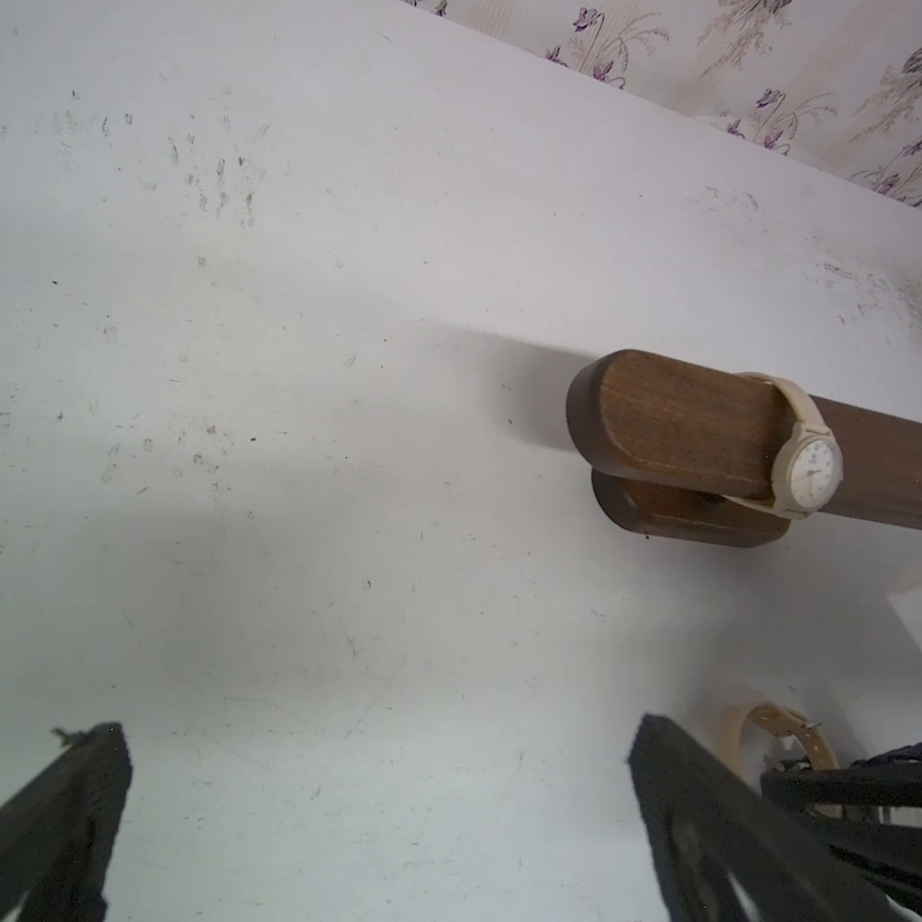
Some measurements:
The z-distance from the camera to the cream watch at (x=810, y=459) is 21.9 centimeters.
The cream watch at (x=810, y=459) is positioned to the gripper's right.
